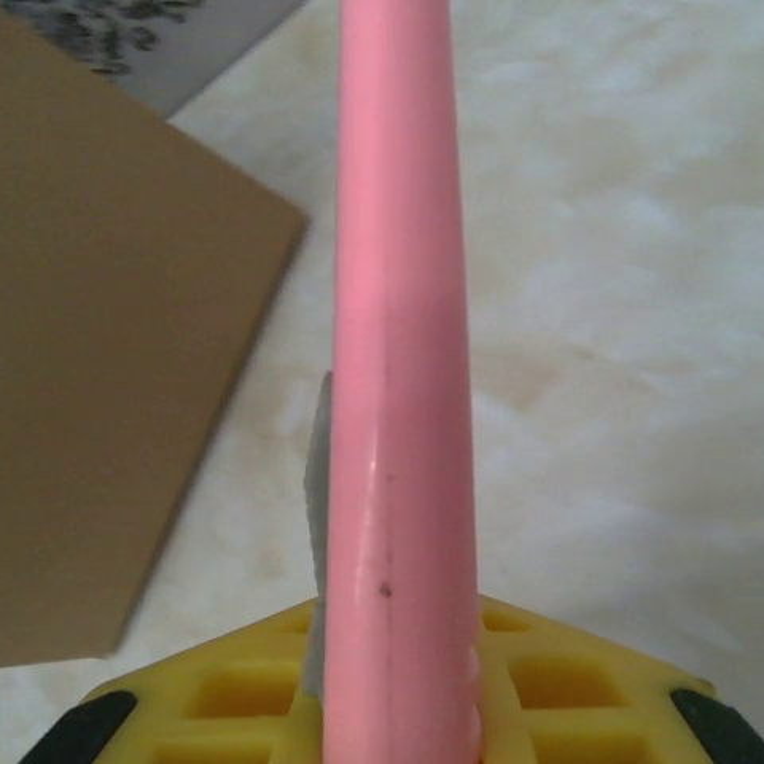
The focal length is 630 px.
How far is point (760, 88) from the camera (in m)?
0.198
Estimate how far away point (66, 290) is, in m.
0.221
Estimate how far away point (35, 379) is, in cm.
22.3
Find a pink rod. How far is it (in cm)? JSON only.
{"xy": [403, 619], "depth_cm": 5.1}
